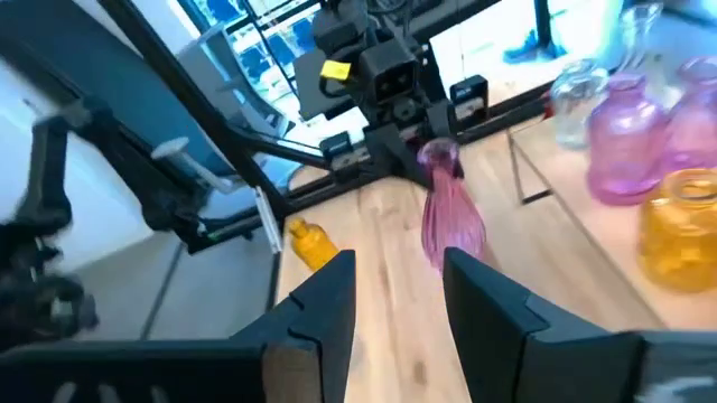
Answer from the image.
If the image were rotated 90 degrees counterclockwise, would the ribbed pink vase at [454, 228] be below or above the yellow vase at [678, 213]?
below
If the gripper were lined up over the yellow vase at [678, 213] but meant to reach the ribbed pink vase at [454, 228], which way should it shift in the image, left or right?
left
